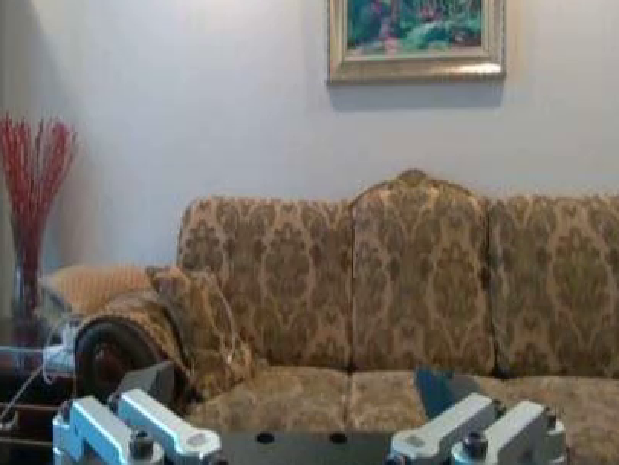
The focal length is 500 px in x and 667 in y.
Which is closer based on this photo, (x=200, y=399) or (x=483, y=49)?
(x=200, y=399)

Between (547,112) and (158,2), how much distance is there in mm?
1832

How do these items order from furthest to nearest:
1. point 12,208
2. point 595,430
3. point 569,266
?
point 12,208 → point 569,266 → point 595,430

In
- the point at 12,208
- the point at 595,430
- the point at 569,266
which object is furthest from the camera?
the point at 12,208

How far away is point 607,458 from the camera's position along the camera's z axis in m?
1.295

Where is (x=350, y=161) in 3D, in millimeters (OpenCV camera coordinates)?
(184, -247, 2293)

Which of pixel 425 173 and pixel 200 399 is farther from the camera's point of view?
pixel 425 173

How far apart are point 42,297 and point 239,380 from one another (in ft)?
3.152

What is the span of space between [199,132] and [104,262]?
0.682 m

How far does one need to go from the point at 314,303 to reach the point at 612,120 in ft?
4.575

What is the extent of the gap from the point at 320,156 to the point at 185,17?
83.5 centimetres

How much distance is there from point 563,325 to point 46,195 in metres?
2.259

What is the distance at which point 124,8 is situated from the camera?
2374 millimetres

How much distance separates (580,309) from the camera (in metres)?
1.856

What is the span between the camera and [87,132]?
2403mm

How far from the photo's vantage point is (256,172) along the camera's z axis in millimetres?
2329

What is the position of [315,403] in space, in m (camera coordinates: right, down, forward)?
(0.015, 0.384, 1.512)

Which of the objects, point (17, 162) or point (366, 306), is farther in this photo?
point (17, 162)

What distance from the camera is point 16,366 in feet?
5.240

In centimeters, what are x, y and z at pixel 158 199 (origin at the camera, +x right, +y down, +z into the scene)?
(-74.3, -12.2, 237.0)

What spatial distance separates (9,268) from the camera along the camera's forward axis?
97.08 inches

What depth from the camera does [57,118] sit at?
2.417 m

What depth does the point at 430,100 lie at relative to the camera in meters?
2.263
